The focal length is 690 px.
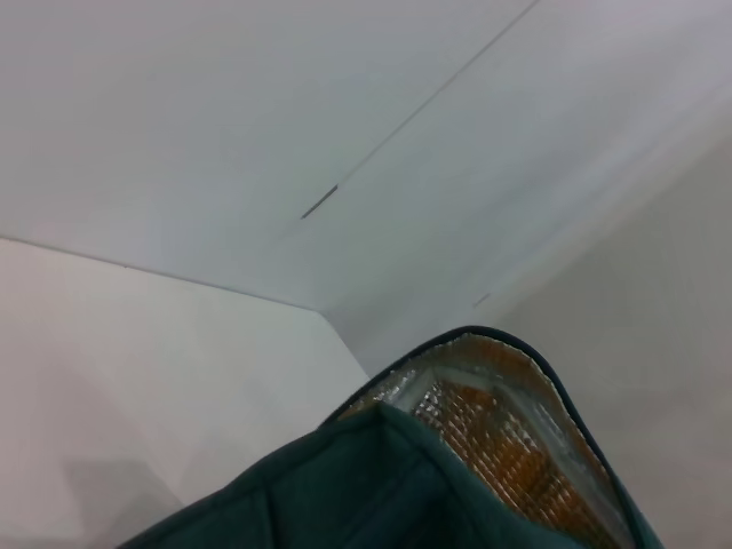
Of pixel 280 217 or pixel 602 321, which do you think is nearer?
pixel 280 217

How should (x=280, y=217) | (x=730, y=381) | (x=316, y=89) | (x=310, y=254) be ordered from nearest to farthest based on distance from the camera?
1. (x=316, y=89)
2. (x=280, y=217)
3. (x=310, y=254)
4. (x=730, y=381)

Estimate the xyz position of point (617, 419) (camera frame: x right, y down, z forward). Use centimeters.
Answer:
(59.5, 32.6, 162.0)

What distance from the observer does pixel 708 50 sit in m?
0.97

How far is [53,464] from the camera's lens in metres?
0.34

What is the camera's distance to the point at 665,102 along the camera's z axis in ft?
3.41

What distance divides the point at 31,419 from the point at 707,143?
4.875 feet

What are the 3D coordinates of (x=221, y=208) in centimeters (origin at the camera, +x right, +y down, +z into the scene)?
(-10.9, -5.5, 55.2)

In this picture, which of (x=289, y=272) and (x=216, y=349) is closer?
(x=216, y=349)

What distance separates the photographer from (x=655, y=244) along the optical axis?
5.310 ft

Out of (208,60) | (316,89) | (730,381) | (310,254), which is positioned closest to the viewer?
(208,60)

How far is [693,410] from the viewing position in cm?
156.6

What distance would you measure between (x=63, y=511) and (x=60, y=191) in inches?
7.82

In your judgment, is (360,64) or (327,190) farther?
(327,190)

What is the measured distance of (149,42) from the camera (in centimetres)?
38.0

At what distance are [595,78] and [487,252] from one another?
0.38 m

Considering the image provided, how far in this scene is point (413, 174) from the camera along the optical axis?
715mm

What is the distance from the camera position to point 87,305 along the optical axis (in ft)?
1.51

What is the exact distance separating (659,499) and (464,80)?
1304mm

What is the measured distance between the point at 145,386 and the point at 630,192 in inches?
47.83

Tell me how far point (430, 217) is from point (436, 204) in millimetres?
31

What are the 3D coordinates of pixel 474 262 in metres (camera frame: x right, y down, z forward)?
(0.186, -0.025, 1.122)

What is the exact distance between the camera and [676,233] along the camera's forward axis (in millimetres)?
1605
